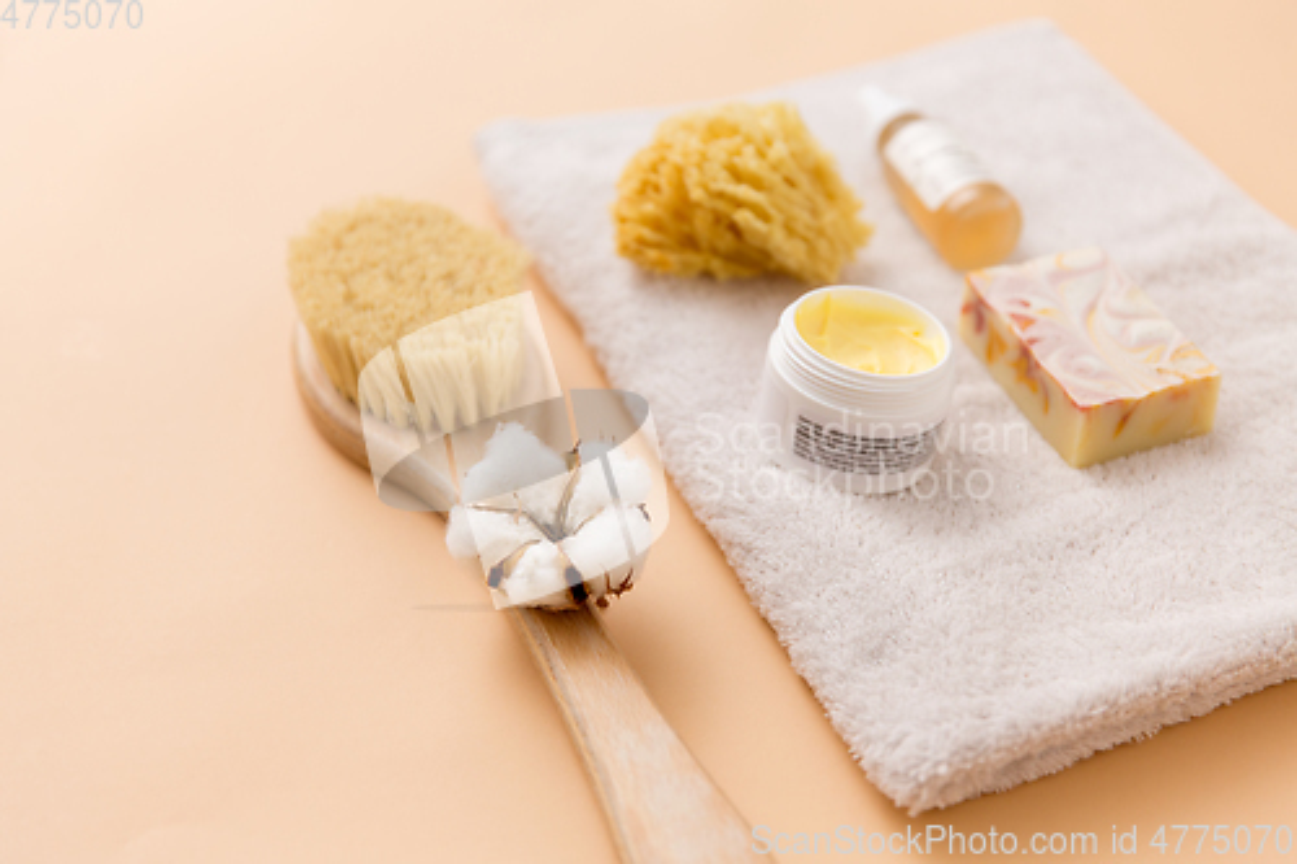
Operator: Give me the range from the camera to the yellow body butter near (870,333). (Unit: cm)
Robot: 59.4 cm
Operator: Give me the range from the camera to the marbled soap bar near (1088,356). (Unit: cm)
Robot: 59.4 cm
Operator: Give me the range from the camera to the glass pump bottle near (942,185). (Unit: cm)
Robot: 67.9 cm
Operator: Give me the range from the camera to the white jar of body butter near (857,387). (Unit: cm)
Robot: 55.6 cm
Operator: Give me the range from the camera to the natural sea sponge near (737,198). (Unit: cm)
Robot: 64.0 cm
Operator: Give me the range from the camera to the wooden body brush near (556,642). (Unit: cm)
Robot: 52.4 cm
